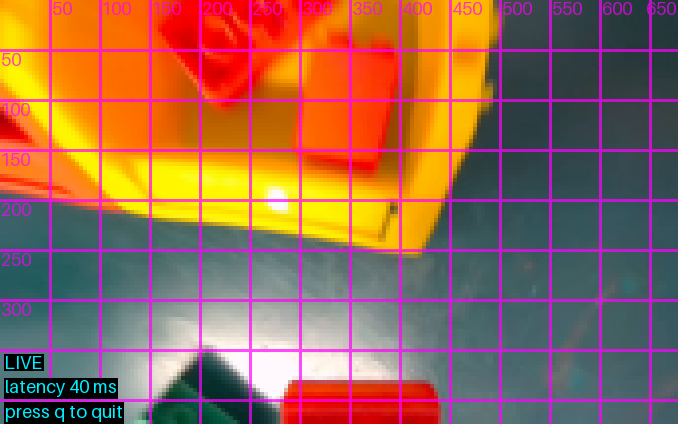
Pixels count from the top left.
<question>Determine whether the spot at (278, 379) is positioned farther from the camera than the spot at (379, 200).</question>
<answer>Yes</answer>
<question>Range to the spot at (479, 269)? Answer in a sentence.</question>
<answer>I'd estimate 17.2 centimetres.</answer>
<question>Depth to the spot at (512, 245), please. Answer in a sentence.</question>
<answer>It's about 17.0 centimetres away.</answer>
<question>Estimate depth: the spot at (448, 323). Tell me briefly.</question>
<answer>17.6 centimetres, roughly.</answer>
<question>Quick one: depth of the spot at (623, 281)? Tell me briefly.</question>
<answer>Depth: 16.7 centimetres.</answer>
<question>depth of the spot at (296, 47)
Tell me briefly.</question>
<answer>Looks like 16.5 centimetres.</answer>
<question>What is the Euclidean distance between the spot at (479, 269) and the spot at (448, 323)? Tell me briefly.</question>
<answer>Roughly 2.8 centimetres in a straight line.</answer>
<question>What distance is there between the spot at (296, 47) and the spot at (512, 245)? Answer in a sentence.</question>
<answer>That's roughly 12.4 centimetres.</answer>
